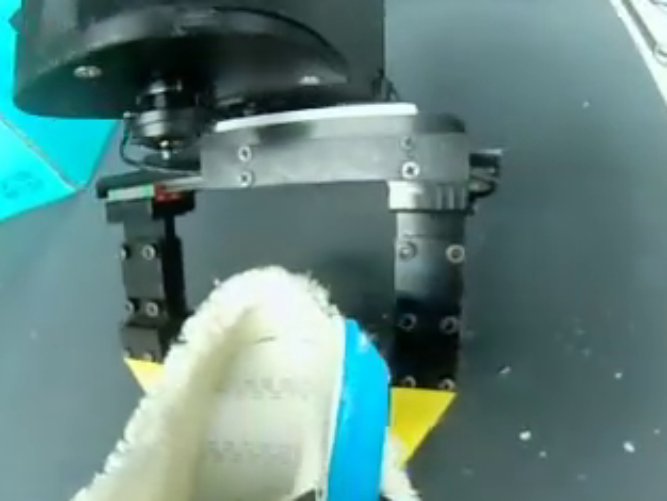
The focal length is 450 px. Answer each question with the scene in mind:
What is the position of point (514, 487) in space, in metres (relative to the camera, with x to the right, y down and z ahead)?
(0.066, 0.082, 0.135)

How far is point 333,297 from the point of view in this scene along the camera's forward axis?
0.619 ft

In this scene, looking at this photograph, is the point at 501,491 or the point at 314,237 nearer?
the point at 501,491

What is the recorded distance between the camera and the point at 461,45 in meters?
0.257

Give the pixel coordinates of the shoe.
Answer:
(224, 431)

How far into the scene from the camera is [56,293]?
23.1 centimetres

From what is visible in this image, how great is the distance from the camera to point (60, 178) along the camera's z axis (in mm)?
263

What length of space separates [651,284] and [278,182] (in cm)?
15.9

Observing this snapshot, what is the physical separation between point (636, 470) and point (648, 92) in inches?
8.57

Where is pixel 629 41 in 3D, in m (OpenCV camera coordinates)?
(0.202, -0.159, 0.242)

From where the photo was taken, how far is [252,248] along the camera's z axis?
210 millimetres

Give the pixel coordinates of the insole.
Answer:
[354, 455]

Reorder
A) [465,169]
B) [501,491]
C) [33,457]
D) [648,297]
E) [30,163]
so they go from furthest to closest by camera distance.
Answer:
[30,163] → [33,457] → [648,297] → [501,491] → [465,169]

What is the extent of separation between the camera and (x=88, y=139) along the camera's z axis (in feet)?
0.941

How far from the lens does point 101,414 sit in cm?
18.5

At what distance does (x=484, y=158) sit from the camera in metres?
0.119

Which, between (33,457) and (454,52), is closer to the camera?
(33,457)

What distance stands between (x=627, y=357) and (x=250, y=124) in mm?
160

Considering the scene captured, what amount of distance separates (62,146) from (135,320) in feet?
0.613
